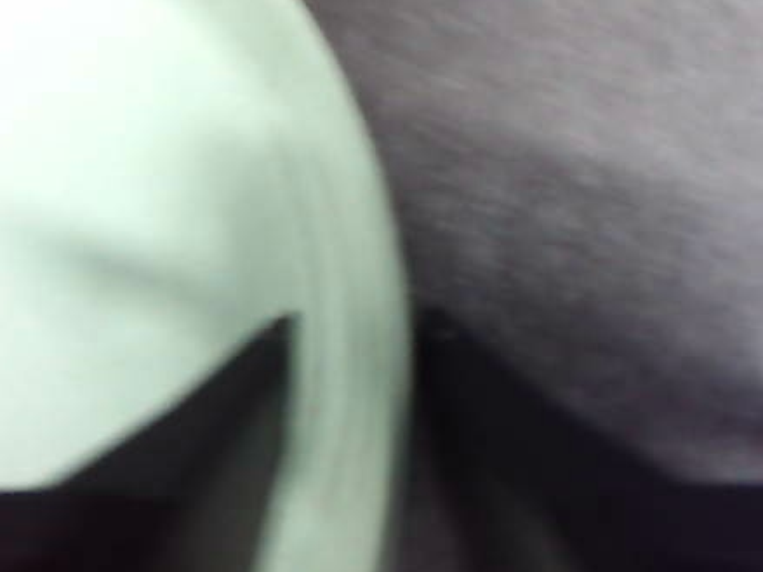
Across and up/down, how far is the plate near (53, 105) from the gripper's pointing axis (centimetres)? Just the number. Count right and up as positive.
-6.1, 3.0

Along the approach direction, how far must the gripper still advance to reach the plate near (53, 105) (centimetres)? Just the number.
3.7

